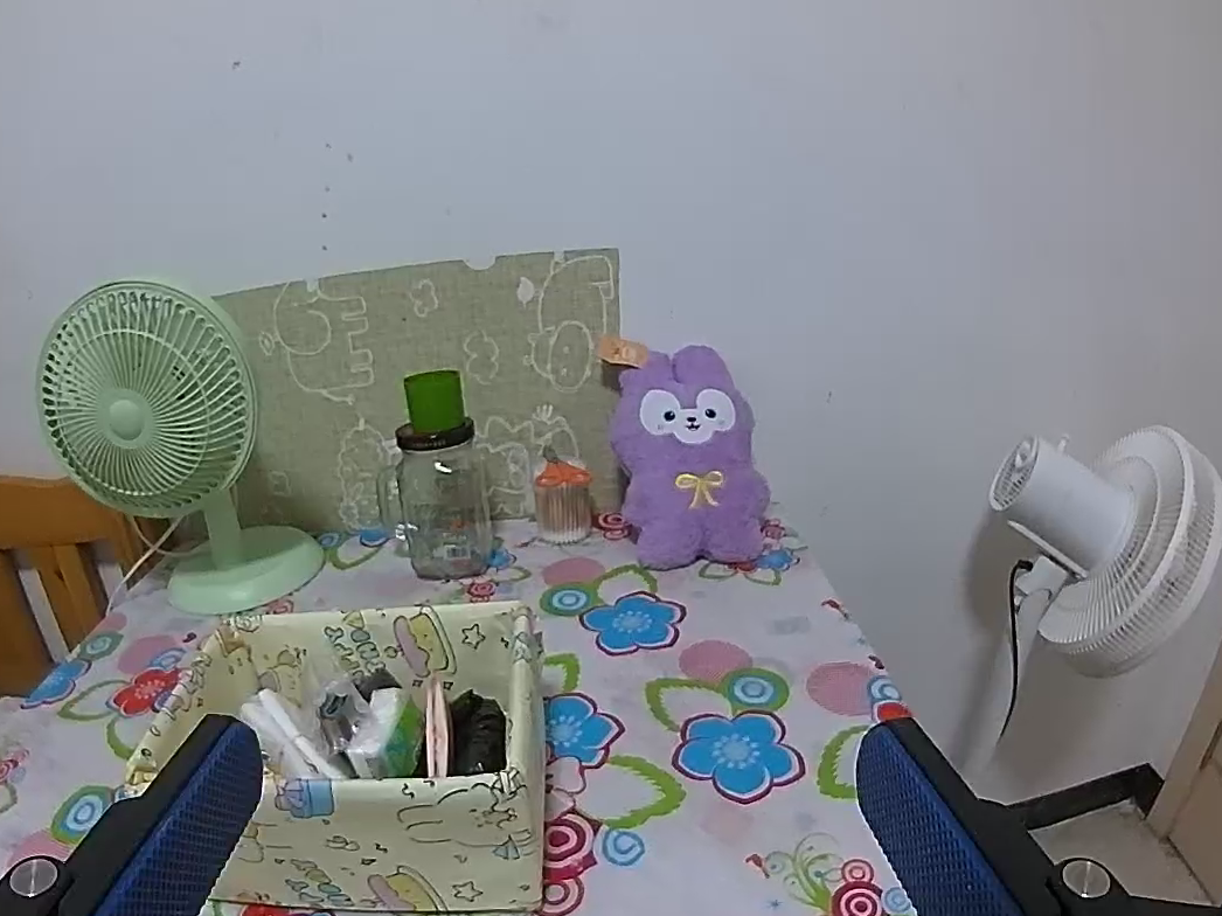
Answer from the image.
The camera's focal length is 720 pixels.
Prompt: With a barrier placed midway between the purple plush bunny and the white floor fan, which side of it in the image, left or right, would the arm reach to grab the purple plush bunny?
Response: Left

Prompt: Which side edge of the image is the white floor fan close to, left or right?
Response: Right

